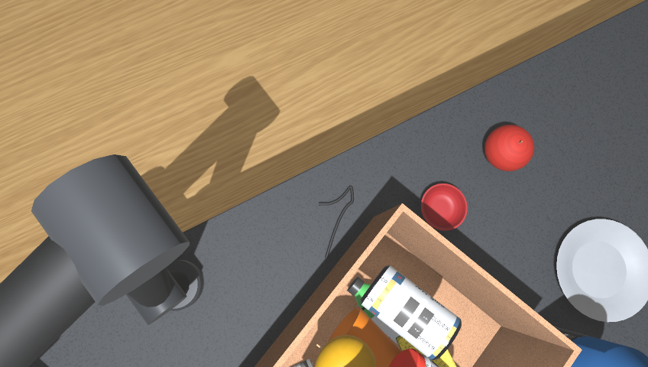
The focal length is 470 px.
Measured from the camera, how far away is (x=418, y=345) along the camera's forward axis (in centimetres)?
60.1

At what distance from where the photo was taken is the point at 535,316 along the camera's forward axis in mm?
614

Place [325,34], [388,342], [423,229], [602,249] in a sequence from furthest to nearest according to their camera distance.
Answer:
[325,34]
[602,249]
[388,342]
[423,229]

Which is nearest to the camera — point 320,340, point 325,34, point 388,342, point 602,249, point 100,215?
point 100,215

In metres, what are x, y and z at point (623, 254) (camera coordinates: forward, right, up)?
(0.857, 0.545, -0.130)

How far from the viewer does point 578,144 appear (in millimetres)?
889

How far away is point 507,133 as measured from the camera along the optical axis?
80.8 cm

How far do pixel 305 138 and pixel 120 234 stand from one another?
1351 millimetres

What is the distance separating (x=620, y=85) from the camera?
2.997 feet

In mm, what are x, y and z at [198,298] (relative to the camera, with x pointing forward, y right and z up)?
(794, -212, -194)

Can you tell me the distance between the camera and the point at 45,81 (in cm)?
157.0

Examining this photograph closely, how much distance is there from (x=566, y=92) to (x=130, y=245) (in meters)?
0.89

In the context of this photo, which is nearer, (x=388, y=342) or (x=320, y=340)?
(x=388, y=342)

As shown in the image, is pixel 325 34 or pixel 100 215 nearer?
pixel 100 215

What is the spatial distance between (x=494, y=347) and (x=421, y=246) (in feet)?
0.76

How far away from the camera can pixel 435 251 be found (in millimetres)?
691

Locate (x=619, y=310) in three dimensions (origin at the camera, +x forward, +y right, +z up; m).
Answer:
(0.831, 0.522, -0.224)

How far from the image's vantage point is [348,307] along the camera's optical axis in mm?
812

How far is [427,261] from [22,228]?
132.8 cm

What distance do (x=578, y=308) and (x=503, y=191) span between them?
23.7 centimetres

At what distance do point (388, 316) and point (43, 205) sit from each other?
1.471 ft

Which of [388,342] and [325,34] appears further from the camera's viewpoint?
[325,34]

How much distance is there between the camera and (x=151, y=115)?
1576 millimetres
